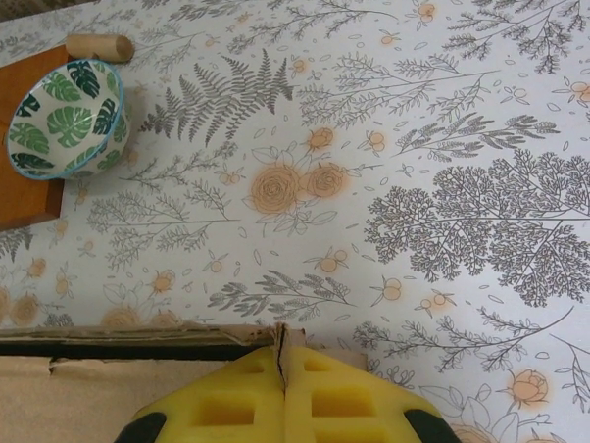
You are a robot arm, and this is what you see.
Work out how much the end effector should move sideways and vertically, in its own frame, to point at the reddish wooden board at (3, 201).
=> The gripper should go 272 millimeters to the left and 67 millimeters down.
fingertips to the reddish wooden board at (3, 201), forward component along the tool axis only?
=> 281 millimeters.
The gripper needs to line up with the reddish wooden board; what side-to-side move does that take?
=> From here, 272 millimeters to the left.
